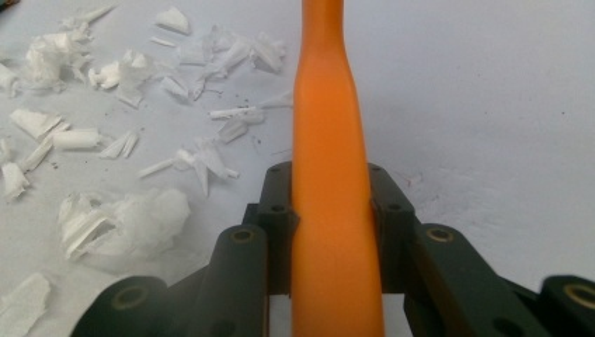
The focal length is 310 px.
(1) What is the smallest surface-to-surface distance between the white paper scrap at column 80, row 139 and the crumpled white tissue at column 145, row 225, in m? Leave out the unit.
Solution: 0.029
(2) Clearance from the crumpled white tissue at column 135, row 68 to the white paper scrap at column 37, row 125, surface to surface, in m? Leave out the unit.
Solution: 0.034
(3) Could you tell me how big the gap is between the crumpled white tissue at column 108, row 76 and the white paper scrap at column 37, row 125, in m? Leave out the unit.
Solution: 0.028
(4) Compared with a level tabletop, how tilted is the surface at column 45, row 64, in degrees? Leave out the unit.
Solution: 11
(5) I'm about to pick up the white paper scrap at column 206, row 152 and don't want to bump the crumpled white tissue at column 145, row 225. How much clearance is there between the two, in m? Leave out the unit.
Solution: 0.020
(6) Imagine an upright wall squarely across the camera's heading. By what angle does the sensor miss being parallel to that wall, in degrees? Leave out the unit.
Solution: 62
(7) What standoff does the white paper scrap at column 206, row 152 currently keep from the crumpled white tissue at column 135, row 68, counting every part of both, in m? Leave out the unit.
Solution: 0.047
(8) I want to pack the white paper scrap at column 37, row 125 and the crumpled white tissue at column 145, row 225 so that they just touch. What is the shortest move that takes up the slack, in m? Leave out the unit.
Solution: 0.050
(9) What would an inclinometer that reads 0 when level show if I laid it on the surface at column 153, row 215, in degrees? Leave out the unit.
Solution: 16
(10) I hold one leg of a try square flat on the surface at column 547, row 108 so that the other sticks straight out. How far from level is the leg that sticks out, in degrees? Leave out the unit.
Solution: 90
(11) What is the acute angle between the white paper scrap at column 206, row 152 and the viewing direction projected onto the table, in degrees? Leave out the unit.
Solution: 31
